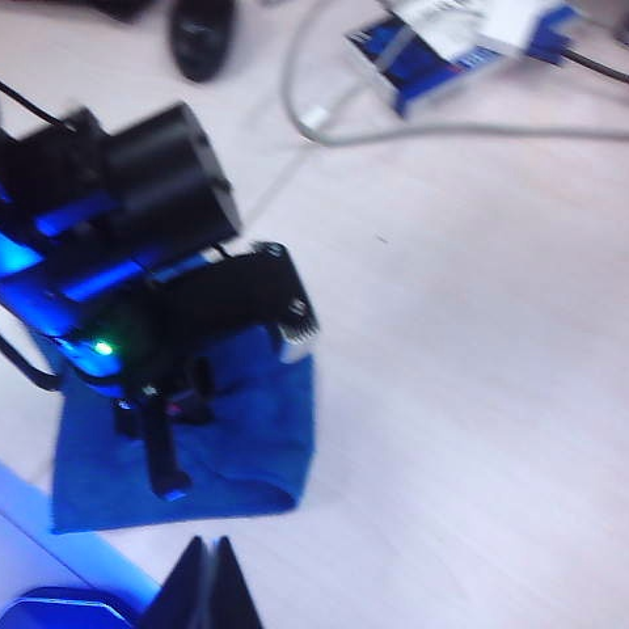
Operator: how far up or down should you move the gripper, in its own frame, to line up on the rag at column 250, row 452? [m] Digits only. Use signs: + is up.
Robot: -0.192
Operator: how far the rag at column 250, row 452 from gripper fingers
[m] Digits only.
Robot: 0.288
